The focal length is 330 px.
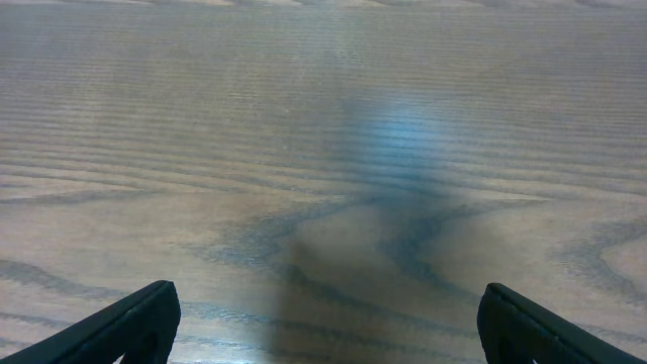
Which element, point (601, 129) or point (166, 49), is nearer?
point (601, 129)

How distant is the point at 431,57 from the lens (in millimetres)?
258

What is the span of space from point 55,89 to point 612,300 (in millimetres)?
403

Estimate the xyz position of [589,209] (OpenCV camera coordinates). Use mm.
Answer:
(166, 17, 205)

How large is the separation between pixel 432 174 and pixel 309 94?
106mm

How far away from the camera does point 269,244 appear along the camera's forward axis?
0.657 feet

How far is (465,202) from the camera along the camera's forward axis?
8.21 inches

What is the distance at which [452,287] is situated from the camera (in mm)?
188

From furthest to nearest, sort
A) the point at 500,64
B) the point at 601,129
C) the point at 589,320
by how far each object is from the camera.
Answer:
the point at 500,64
the point at 601,129
the point at 589,320

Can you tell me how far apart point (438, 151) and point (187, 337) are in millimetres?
192

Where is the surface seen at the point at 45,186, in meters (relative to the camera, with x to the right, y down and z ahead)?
(-0.189, 0.002, 0.219)

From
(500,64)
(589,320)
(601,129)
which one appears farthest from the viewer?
(500,64)

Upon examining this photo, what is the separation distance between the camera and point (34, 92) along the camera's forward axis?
25.2 centimetres

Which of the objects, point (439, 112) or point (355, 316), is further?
point (439, 112)

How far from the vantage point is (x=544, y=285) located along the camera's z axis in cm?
18.7

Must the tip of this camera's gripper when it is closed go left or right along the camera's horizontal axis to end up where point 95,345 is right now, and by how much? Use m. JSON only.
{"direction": "left", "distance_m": 0.044}

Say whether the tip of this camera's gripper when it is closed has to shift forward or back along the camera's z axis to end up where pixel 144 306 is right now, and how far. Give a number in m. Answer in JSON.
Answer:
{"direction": "back", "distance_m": 0.017}

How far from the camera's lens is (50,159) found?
228mm

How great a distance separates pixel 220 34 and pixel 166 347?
0.253 metres

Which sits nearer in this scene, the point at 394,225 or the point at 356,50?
the point at 394,225

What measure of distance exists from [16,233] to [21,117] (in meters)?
0.094

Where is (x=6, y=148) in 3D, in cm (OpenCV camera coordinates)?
(-22.8, -2.5, 23.2)

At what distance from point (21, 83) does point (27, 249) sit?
142 mm

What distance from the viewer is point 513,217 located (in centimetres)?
20.3

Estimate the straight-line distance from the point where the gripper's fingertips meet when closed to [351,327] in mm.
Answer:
98

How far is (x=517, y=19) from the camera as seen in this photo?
273mm

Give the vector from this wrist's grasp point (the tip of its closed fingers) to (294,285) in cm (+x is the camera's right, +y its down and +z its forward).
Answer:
(-1.7, 2.6, 9.5)
